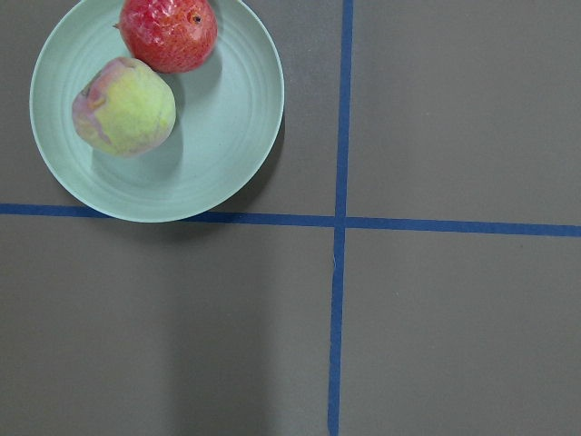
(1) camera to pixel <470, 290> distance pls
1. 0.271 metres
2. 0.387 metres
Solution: 2.
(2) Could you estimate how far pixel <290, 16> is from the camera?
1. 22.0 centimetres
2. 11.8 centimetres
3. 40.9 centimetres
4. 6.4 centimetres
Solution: 3.
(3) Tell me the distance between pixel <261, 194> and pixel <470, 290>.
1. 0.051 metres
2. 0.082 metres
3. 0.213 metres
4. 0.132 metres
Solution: 3.
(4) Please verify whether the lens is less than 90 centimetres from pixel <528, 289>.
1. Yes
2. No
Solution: 1.
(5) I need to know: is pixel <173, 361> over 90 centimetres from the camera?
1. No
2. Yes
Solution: 1.
